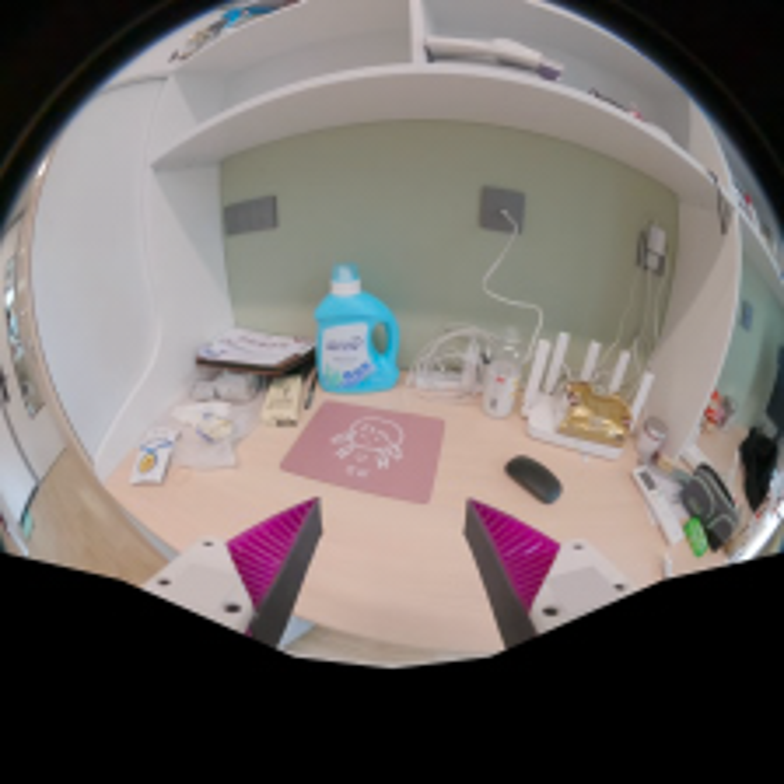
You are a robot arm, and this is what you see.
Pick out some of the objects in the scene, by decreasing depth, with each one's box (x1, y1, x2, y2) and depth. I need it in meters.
1. blue detergent bottle: [315, 262, 399, 392]; 0.630 m
2. clear plastic bottle: [483, 326, 522, 416]; 0.554 m
3. pink mouse pad: [280, 402, 444, 504]; 0.539 m
4. small white packet: [196, 413, 234, 444]; 0.516 m
5. clear plastic bag: [172, 396, 262, 469]; 0.504 m
6. gold foil package: [556, 382, 630, 448]; 0.495 m
7. black computer mouse: [504, 455, 564, 504]; 0.463 m
8. small white packet: [130, 427, 178, 483]; 0.450 m

